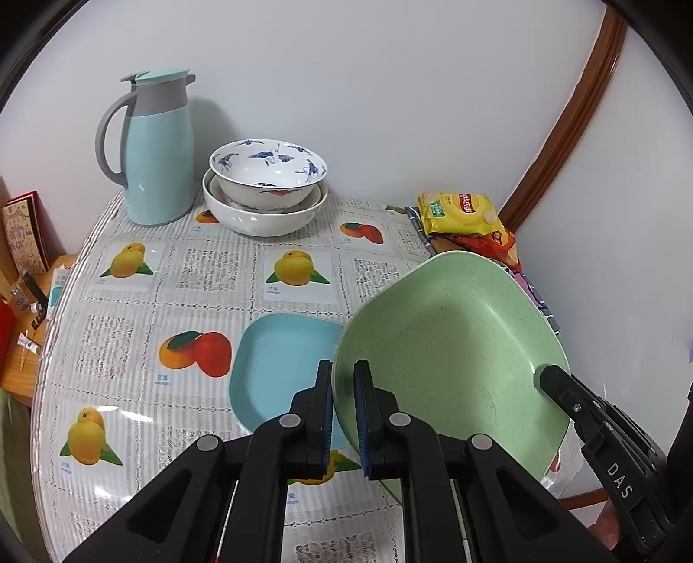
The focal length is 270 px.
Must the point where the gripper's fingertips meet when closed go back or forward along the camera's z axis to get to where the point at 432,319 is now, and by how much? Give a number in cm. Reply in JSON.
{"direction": "forward", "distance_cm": 2.2}

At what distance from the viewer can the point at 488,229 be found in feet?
1.57

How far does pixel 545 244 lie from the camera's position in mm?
573

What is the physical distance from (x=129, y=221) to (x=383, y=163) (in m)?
0.50

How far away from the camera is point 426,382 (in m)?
0.14

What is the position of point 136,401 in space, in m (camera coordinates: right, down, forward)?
(-0.209, 0.102, 0.196)

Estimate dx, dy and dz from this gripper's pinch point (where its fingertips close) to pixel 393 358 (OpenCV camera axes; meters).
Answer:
(0.028, -0.004, 0.008)

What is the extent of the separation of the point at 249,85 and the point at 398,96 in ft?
0.89

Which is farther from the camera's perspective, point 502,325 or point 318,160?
point 318,160

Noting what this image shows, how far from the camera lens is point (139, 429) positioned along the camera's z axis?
0.595 feet

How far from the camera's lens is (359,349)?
12.9 cm

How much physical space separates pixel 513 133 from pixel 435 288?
24.70 inches

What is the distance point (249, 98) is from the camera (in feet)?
1.10

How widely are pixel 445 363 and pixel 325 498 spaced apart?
182 mm

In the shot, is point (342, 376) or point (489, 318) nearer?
point (342, 376)

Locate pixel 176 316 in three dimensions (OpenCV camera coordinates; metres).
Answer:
(-0.192, 0.018, 0.266)

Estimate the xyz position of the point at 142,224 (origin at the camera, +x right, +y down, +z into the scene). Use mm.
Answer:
(-317, -121, 322)

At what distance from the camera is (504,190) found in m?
0.61

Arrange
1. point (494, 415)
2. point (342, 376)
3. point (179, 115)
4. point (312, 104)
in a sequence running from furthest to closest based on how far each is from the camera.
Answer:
point (312, 104)
point (179, 115)
point (494, 415)
point (342, 376)

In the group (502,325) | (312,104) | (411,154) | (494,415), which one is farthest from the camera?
(411,154)

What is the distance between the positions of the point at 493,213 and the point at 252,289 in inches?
19.22

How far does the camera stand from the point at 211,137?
368 mm

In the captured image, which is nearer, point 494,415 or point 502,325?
point 494,415

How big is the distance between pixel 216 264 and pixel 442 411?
1.038 ft

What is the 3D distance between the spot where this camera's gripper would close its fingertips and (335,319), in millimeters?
205

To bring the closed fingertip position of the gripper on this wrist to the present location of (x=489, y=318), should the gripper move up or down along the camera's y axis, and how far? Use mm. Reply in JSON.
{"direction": "up", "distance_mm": 23}

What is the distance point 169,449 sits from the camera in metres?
0.18
